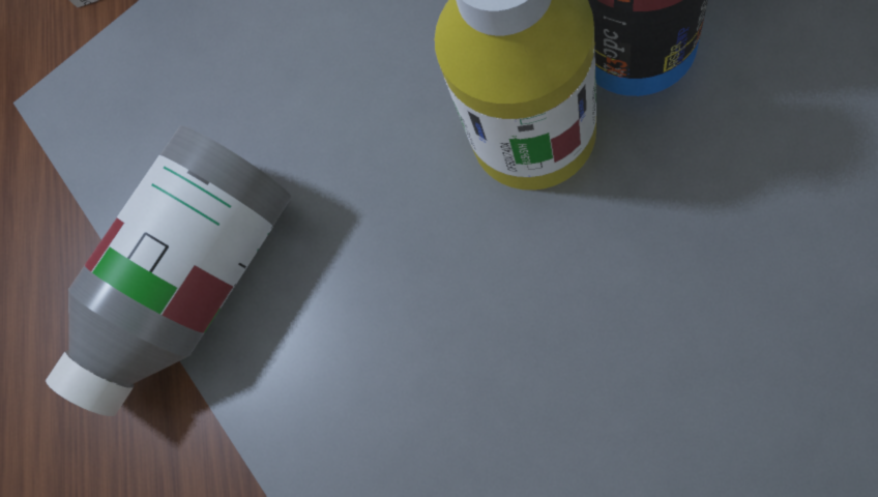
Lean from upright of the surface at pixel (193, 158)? 87°.
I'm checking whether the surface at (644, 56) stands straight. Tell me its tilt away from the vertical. 0°.
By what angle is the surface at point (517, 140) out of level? 90°.
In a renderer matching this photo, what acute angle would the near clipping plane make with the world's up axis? 69°.
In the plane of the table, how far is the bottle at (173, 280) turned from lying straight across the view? 59°.
